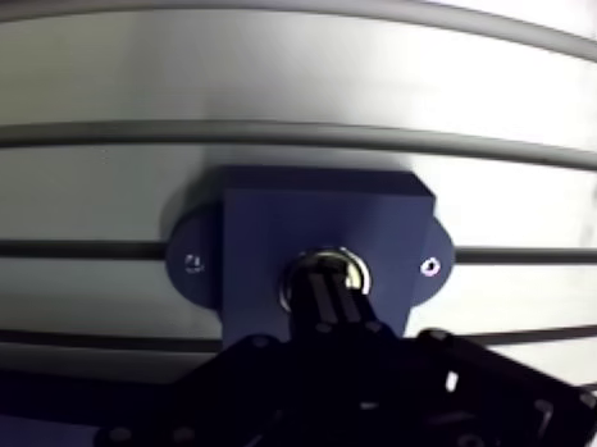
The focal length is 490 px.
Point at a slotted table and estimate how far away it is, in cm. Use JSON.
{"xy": [82, 167], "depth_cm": 18.1}
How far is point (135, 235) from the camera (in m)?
0.20
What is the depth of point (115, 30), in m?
0.16
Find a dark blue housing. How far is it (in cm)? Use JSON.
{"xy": [319, 211], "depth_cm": 16.7}
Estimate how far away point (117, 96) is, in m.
0.17
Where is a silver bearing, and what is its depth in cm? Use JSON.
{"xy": [356, 269], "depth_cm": 17.5}
